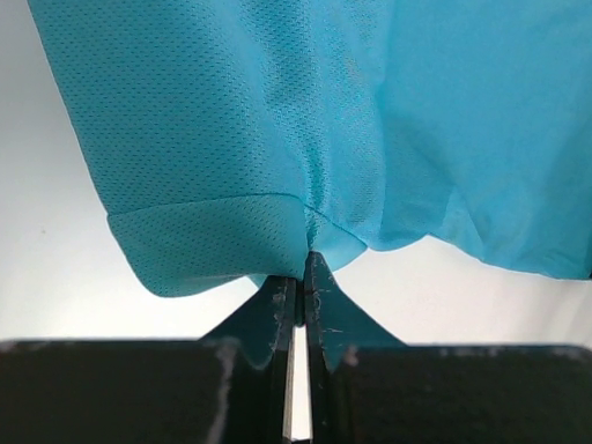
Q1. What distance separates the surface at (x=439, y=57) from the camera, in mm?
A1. The surface at (x=439, y=57) sits about 254 millimetres away.

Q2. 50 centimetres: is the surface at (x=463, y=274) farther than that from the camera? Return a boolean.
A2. False

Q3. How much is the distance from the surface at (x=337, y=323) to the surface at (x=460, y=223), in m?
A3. Around 0.247 metres, point to point.

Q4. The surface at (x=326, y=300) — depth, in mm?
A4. It's about 100 millimetres away.

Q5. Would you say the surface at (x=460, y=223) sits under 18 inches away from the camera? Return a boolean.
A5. True

